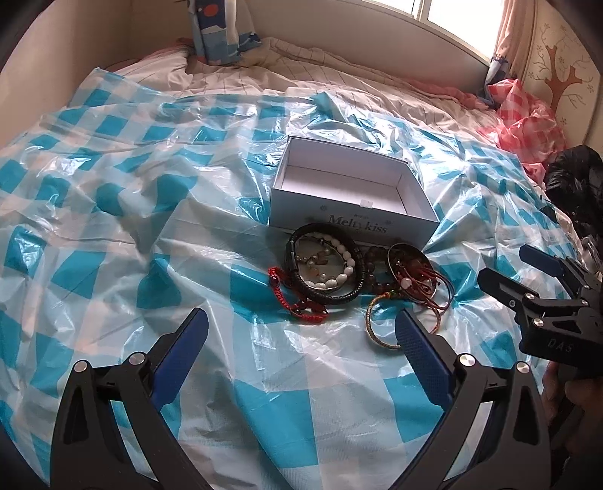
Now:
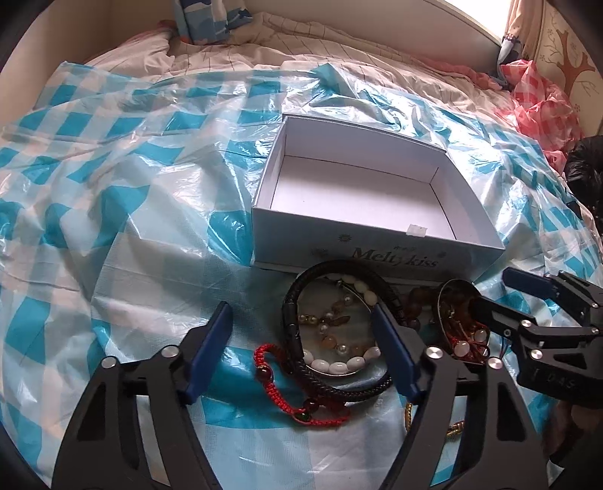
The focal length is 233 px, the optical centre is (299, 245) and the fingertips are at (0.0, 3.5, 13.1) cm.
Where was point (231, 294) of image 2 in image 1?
[256, 237]
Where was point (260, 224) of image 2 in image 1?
[275, 198]
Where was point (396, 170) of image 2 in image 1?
[370, 177]
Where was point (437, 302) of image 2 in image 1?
[387, 254]
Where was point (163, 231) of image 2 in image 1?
[213, 201]
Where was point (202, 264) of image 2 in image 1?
[239, 219]
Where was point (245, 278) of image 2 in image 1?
[264, 230]
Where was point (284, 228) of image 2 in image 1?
[290, 201]
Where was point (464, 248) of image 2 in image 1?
[404, 219]
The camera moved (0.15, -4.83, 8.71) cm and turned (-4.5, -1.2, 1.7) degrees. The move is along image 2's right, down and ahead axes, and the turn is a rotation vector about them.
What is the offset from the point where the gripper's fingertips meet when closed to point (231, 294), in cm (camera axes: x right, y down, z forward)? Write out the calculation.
In image 1: (256, 237)
Lens distortion: small
Corrected for the turn = (256, 237) rotated by (4.5, 1.2, -1.7) degrees = (260, 220)
Shift in y = 220 - 294 = -74 px
Pixels from centre = 220 - 245 = -25 px
Depth = (focal length * move down - pixels from centre * move ahead) / shift = (233 * (-4.83) - (-25) * 8.71) / (-74) = (-1125.39 - (-217.75)) / (-74) = -907.64 / (-74) = 12.3 cm
Right of the camera ≈ -3.8 cm
Down from the camera ≈ 2.7 cm
Offset = (right, down, depth) - fingertips = (-3.8, 2.7, 12.3) - (0.0, 3.5, 13.1) = (-3.8, -0.8, -0.8) cm
Between the fingers? maybe
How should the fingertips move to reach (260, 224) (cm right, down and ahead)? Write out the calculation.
In image 1: (275, 198)
Lens distortion: small
Corrected for the turn = (275, 198) rotated by (4.5, 1.2, -1.7) degrees = (278, 179)
Shift in y = 179 - 224 = -45 px
Pixels from centre = 179 - 245 = -66 px
Depth = (focal length * move down - pixels from centre * move ahead) / shift = (233 * (-4.83) - (-66) * 8.71) / (-45) = (-1125.39 - (-574.86)) / (-45) = -550.53 / (-45) = 12.2 cm
Right of the camera = (x - centre x) * depth / focal length = (260 - 299) * 12.2 / 233 = -2.0 cm
Down from the camera = (y - centre y) * depth / focal length = (224 - 245) * 12.2 / 233 = -1.1 cm
Offset = (right, down, depth) - fingertips = (-2.0, -1.1, 12.2) - (0.0, 3.5, 13.1) = (-2.0, -4.6, -0.9) cm
Between the fingers? no
